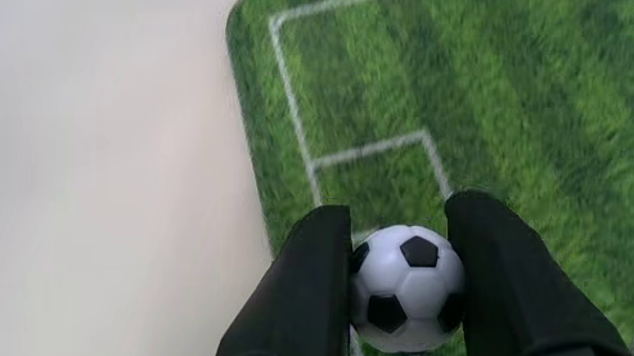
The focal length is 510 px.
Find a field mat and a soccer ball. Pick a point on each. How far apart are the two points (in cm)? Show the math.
Field mat: pixel (590, 89), depth ~ 14.0 cm
Soccer ball: pixel (407, 287), depth ~ 8.0 cm
Offset in the image plane ~ 6.9 cm
Depth offset = 14.0 - 8.0 = 6.0 cm
Distance = sqrt(offset in the image plane**2 + depth offset**2) = sqrt(6.9**2 + 6.0**2) = 9.1 cm
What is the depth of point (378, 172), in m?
0.135
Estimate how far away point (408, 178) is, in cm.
13.4
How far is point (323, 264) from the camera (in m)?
0.074
